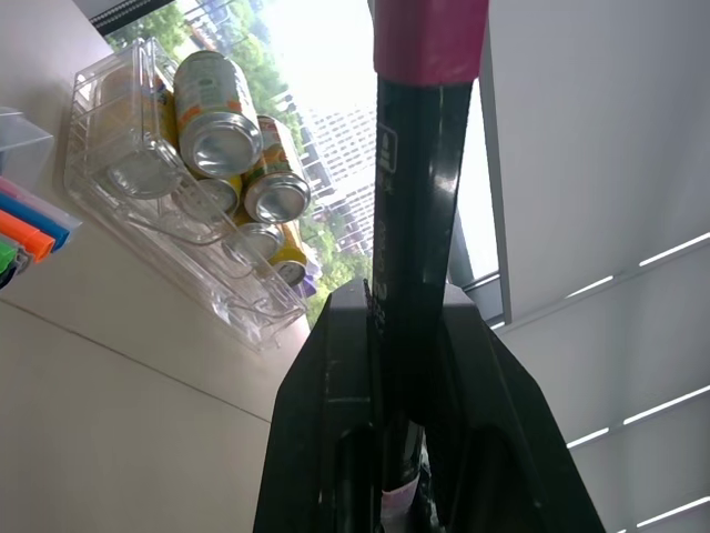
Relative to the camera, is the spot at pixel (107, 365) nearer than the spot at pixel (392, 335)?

no

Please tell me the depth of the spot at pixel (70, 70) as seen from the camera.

about 35.9 centimetres

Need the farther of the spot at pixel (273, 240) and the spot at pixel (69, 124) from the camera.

the spot at pixel (273, 240)

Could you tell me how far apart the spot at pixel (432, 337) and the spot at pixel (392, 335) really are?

about 0.7 centimetres

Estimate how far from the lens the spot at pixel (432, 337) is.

about 7.3 centimetres

